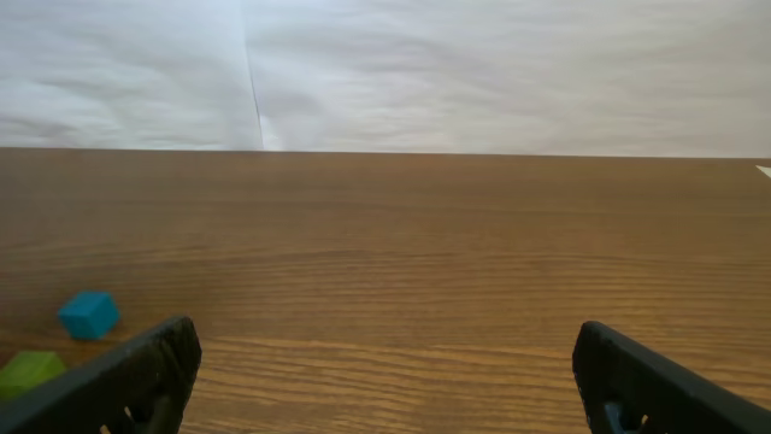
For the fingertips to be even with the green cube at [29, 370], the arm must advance eleven centimetres.
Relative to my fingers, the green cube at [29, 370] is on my left.
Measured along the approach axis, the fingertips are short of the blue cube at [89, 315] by sixteen centimetres.
